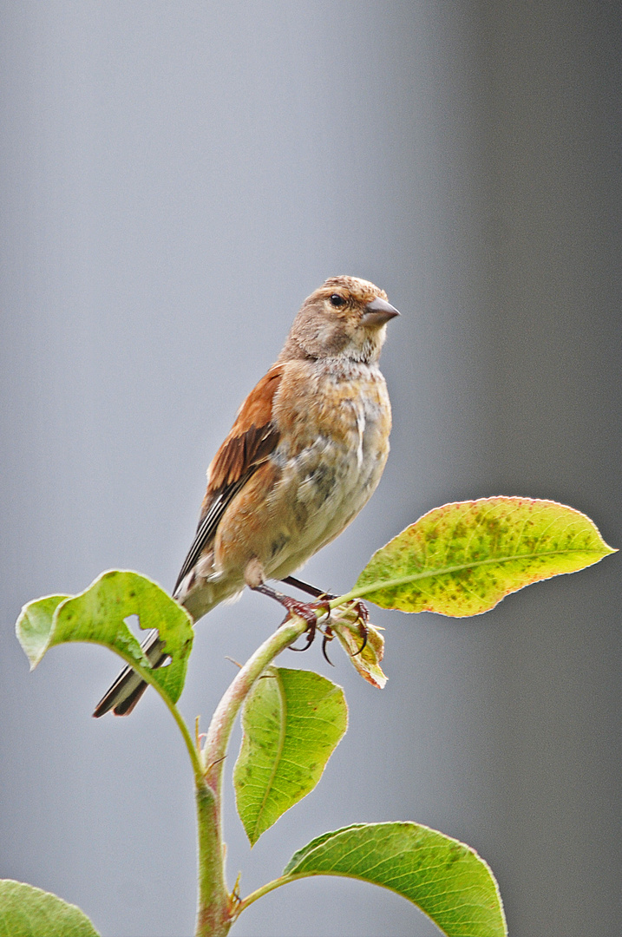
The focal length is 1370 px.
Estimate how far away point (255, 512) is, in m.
0.391
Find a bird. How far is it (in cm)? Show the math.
Pixel: (288, 464)
Edge pixels: (122, 715), (382, 291)
Apparent size = √((382 - 122)² + (715 - 291)²) = 497 px
Real size ≈ 14.3 cm
Distance = focal length · real size / apparent size = 1370 · 14.3 / 497 = 39.4 cm
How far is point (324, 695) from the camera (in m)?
0.300
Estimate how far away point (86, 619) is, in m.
0.252
